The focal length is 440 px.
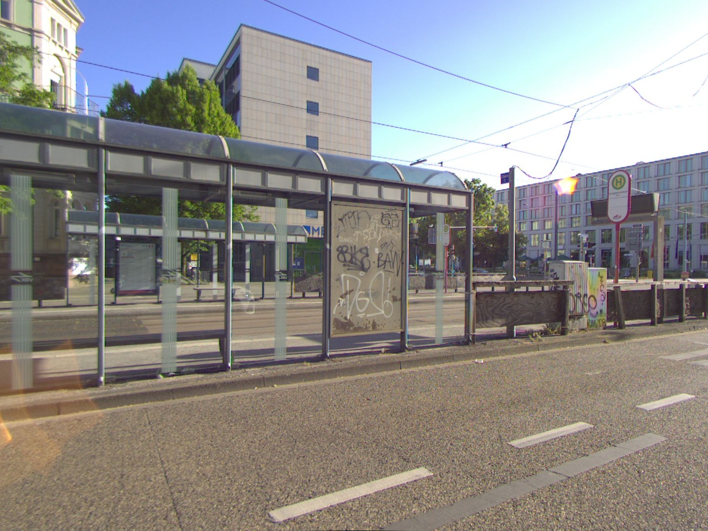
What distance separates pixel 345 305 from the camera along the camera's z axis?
630 centimetres

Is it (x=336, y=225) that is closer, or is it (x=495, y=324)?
(x=336, y=225)

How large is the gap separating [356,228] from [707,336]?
26.5 feet

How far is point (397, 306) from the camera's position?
676 cm

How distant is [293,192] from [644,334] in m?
7.76

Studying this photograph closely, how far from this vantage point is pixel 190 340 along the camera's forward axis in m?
7.37

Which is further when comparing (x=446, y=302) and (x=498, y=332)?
(x=446, y=302)

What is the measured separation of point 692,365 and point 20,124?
906 centimetres

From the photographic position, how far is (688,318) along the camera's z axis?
35.7 ft

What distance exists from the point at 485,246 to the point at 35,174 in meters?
67.5

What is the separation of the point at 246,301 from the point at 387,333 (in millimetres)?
8537

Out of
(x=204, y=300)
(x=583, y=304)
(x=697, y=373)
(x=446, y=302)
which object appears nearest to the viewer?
(x=697, y=373)

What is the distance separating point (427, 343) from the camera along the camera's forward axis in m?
7.07

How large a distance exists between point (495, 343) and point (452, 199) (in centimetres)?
242

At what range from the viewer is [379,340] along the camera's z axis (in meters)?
7.29

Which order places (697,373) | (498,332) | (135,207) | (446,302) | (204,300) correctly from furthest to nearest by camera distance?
(135,207) → (446,302) → (204,300) → (498,332) → (697,373)

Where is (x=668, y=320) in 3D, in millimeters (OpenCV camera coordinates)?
(7663, 1276, 10529)

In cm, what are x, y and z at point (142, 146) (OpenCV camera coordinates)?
(-235, -127, 488)

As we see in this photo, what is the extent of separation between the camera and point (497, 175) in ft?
28.3

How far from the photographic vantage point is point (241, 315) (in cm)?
1218

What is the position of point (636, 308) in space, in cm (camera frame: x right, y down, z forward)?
(691, 102, 1057)

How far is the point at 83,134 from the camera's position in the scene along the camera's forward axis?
15.3 ft

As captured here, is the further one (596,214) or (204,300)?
(204,300)
